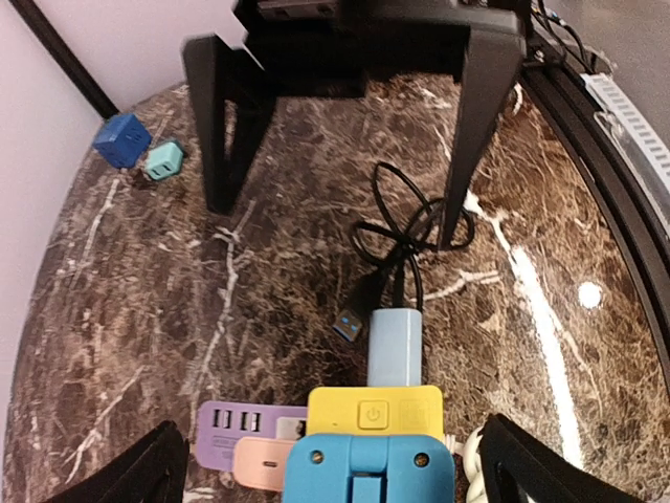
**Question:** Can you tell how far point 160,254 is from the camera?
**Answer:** 35.8 cm

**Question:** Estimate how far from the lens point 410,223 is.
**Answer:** 28.3 cm

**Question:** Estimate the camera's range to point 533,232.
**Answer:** 25.3 cm

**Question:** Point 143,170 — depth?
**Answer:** 45.6 cm

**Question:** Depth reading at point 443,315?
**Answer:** 24.4 cm

